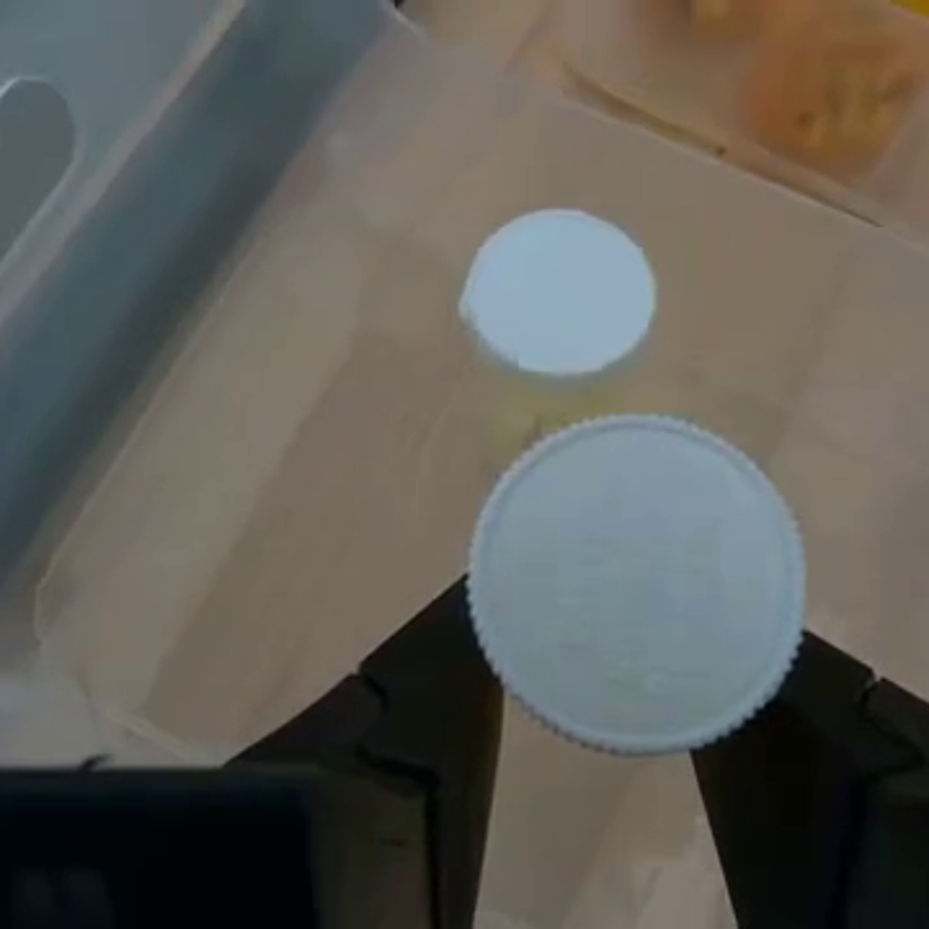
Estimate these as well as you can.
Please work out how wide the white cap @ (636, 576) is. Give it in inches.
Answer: Approximately 1.0 in.
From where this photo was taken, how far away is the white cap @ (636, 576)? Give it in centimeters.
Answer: Approximately 6.5 cm.
